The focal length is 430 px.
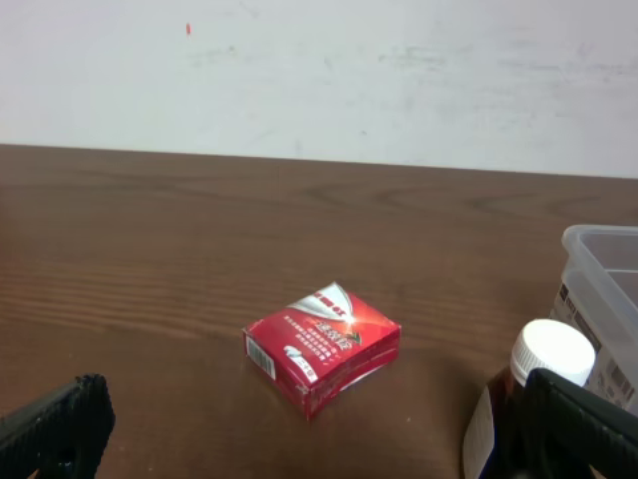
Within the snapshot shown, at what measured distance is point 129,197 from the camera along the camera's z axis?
518 mm

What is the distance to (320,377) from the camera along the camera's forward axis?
10.25 inches

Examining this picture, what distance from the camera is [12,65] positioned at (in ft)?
1.962

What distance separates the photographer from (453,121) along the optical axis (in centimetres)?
59.4

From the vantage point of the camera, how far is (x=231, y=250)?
16.92 inches

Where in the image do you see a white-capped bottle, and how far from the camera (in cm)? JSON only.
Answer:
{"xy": [554, 349], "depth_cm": 18.6}

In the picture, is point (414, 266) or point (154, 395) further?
point (414, 266)

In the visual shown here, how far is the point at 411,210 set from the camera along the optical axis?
51.3 centimetres

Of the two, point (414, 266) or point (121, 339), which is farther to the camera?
point (414, 266)

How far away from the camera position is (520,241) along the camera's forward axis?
18.26 inches

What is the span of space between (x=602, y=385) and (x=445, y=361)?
9.6 centimetres

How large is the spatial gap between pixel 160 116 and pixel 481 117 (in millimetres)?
453

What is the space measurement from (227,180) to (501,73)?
0.379 meters

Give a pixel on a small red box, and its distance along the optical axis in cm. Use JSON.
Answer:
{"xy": [323, 345], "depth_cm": 27.9}

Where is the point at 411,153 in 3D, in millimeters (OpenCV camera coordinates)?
(132, -123, 623)

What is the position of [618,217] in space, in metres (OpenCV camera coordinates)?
(0.355, -0.026, 0.517)

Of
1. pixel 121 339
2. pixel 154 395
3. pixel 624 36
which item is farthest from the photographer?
pixel 624 36

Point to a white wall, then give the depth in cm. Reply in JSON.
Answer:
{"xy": [330, 73], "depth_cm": 57.3}

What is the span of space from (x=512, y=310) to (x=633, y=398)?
136 millimetres

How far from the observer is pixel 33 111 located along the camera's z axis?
632 mm
